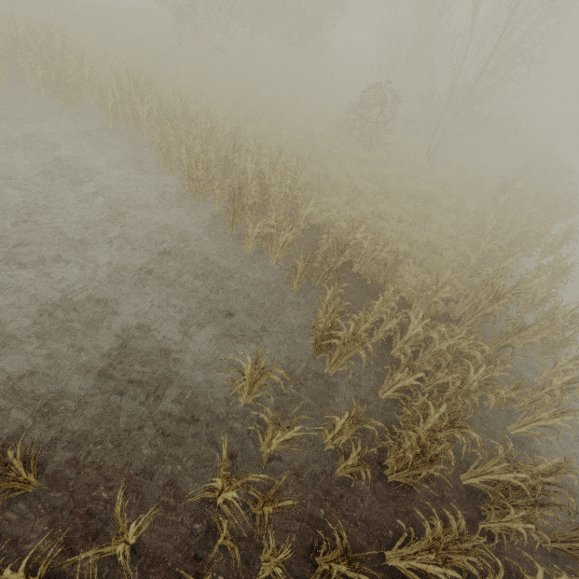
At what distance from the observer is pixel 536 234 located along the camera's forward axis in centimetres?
1257

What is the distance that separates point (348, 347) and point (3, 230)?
8.47 m

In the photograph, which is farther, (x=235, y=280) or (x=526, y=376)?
(x=526, y=376)

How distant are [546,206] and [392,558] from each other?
18972 mm

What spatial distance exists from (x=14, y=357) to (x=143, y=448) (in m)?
2.91

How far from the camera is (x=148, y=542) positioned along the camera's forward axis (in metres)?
4.19

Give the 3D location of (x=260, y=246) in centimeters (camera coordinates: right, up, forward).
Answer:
(-90, 131, 917)

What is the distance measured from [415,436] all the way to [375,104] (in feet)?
54.1

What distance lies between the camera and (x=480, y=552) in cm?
403

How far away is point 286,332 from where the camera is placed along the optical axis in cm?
730

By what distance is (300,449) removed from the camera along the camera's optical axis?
5577 millimetres

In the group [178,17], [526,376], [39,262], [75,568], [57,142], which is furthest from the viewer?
[178,17]

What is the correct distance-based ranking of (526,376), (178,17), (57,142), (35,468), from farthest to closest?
(178,17) > (57,142) > (526,376) > (35,468)

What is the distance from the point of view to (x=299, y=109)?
18.3 m

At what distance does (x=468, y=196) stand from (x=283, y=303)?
1364 centimetres

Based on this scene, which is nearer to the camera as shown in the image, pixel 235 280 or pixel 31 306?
pixel 31 306

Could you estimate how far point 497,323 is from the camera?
32.3 ft

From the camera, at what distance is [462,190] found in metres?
16.7

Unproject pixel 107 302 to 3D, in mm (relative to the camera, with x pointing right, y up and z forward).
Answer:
(-4009, -290, 6529)

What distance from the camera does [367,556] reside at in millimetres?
4775

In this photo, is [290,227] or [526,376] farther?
[526,376]
